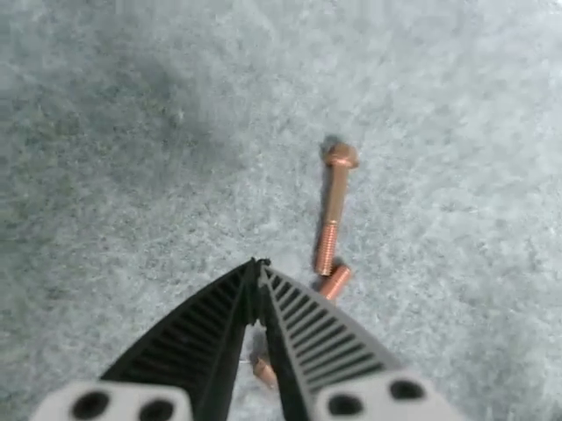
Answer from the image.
Input: Less than 3 in from the camera: is that where the spot at x=187, y=312 is? Answer yes or no.
Output: no
Input: Less than 10 in from the camera: is that where the spot at x=177, y=254 is? Answer yes or no.
Output: yes
Input: Less than 20 in from the camera: is that where the spot at x=457, y=302 is? Answer yes or no.
Output: yes
Input: Less than 5 in from the camera: is that where the spot at x=46, y=132 is? Answer yes or no.
Output: no
